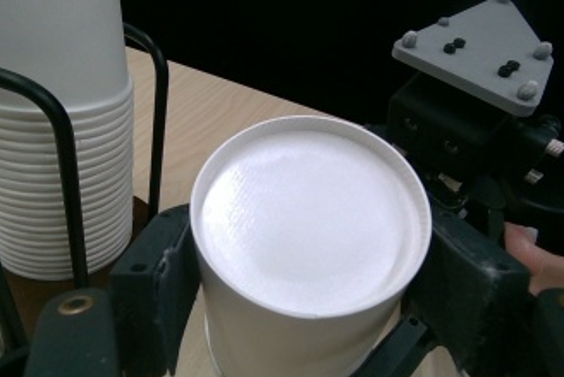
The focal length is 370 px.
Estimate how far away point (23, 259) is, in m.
0.19
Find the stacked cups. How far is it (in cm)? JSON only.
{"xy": [40, 162], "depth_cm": 15.4}
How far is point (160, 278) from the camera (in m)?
0.07
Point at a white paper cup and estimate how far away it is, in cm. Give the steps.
Location: (306, 259)
Opposite edges: (191, 202), (391, 312)
Span in the image = sqrt((391 - 191)^2 + (312 - 202)^2) = 228 px
True span ≈ 4.9 cm
Depth = focal length * true span / span in the image = 370 * 4.9 / 228 = 8.0 cm
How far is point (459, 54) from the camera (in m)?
0.15
